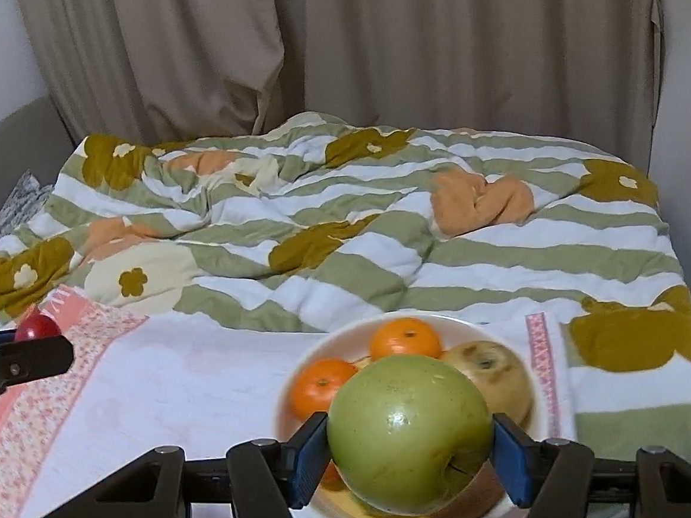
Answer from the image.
**Set the gripper width for the big green apple: how wide is it, in inches? No need to be exact. Leave out the unit.**
2

**The white bowl and the big green apple: which of them is farther from the lens?**
white bowl

